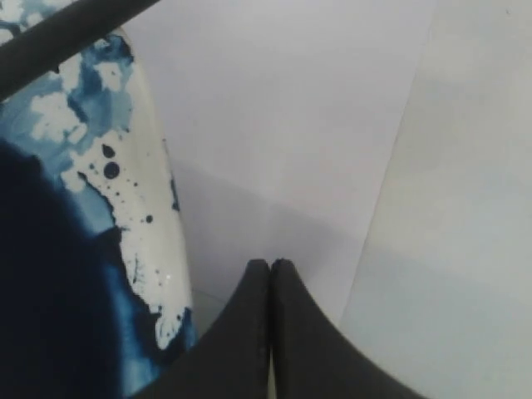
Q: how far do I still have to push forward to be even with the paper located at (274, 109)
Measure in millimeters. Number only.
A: 52
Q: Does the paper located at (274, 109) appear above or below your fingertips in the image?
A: above
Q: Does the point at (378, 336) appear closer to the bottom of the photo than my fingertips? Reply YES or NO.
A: YES
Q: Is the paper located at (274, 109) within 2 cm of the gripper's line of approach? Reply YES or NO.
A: NO
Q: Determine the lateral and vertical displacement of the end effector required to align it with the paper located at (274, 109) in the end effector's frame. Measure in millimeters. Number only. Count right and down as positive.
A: [2, -43]
